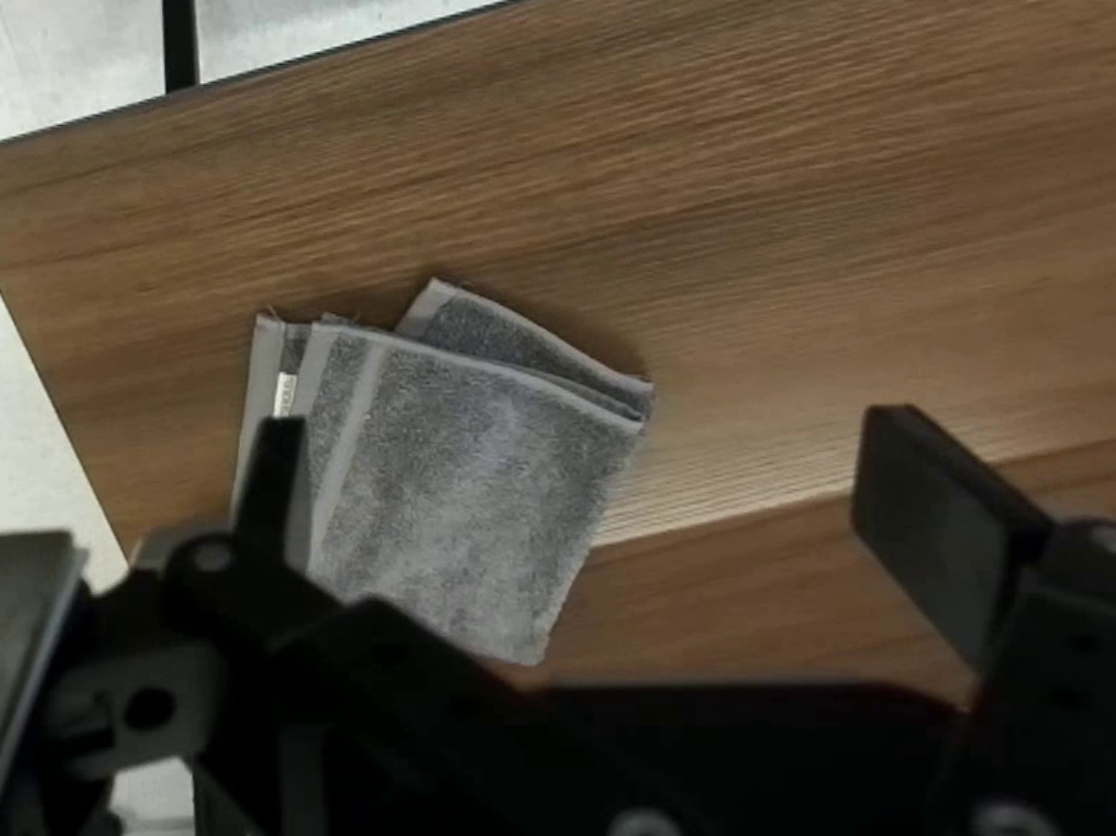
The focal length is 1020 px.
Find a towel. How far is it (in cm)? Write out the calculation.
Location: (472, 474)
Edge pixels: (251, 374), (597, 532)
Span in pixels = √((597 − 251)² + (532 − 374)²) = 380 px
Actual span ≈ 19.3 cm
Depth = focal length × actual span / span in pixels = 1020 × 19.3 / 380 = 51.8 cm
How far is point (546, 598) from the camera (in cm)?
54.3
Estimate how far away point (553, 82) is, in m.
0.44
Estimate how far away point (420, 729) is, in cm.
8.0
